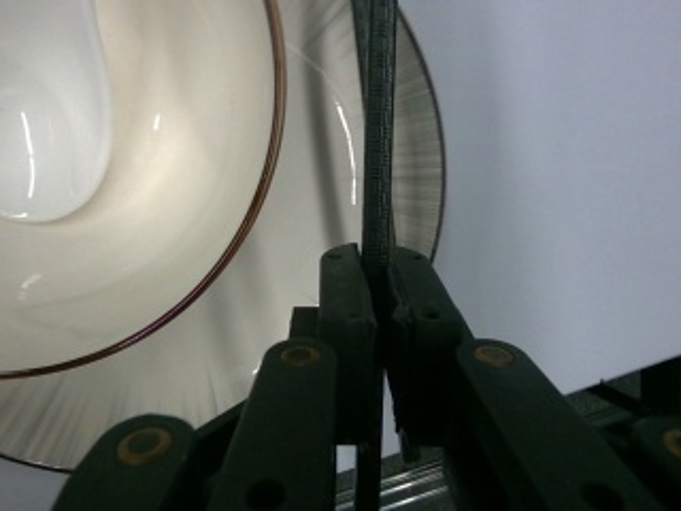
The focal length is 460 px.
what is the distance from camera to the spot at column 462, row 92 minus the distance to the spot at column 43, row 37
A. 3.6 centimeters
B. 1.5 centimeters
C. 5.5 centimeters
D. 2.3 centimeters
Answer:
C
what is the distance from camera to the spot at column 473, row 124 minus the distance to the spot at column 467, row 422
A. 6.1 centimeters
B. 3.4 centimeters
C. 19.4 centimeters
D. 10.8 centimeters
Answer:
D
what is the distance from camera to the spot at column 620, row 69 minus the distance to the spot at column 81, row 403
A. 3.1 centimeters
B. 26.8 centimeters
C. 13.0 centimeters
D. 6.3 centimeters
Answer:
A
